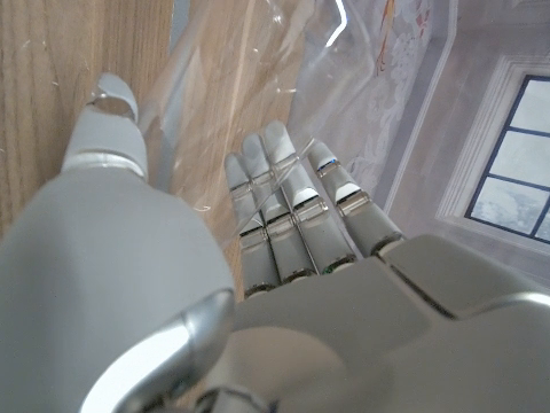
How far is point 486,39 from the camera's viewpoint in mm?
346

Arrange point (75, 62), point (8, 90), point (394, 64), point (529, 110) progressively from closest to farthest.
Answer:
point (8, 90) < point (75, 62) < point (529, 110) < point (394, 64)

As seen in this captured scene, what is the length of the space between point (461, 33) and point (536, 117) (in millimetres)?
137

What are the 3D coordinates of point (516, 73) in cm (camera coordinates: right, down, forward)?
(29.6, -15.0, 33.2)

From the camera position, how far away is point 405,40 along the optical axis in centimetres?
39.2

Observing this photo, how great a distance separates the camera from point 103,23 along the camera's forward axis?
183 millimetres

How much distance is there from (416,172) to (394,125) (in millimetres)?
73

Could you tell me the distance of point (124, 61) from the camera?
20.2 cm

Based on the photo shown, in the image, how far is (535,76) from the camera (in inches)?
12.73

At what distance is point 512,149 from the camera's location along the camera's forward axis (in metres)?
0.334

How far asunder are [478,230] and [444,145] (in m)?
0.115

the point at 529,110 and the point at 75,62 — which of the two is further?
the point at 529,110

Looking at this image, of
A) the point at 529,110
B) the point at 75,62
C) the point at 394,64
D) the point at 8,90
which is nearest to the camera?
the point at 8,90

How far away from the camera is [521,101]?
0.330 metres

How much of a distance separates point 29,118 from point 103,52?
68 mm

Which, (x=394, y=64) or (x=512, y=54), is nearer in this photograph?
(x=512, y=54)

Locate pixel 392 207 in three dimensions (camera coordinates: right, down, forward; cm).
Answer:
(18.0, 0.1, 40.2)

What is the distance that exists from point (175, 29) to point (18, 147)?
0.156m

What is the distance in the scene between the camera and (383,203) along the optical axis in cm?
40.7

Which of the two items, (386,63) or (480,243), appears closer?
(480,243)

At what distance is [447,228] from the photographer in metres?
0.369

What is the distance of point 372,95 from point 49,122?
0.407 meters

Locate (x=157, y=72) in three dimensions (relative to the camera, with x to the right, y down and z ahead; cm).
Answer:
(-10.7, -11.1, 23.0)
